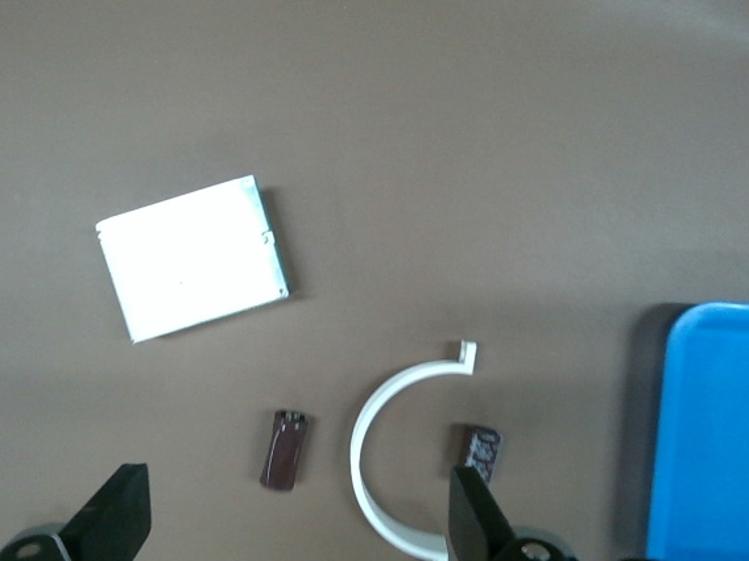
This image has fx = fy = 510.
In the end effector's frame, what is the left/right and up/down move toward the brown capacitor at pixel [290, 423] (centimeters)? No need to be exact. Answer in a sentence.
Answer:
Move 2 cm left and 6 cm down.
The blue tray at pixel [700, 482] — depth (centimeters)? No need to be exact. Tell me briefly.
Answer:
Close to 43 cm.
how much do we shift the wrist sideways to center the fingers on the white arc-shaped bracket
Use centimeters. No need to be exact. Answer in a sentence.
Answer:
That's 9 cm right.
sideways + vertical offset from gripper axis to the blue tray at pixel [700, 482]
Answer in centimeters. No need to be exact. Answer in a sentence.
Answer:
It's 33 cm right and 12 cm down.
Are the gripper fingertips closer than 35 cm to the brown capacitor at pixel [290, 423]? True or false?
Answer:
True.
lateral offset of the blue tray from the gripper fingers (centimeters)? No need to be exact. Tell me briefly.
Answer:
Best guess: 33 cm right.
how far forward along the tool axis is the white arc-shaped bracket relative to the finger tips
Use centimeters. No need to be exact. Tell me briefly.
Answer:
Roughly 25 cm.
